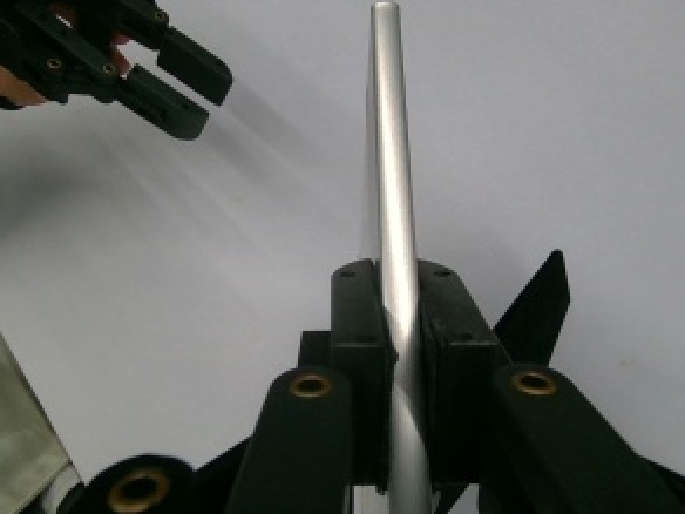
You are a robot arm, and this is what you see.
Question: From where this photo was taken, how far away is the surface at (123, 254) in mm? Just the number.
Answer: 332

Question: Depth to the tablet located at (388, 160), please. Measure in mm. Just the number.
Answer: 107

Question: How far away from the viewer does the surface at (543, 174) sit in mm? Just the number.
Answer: 315

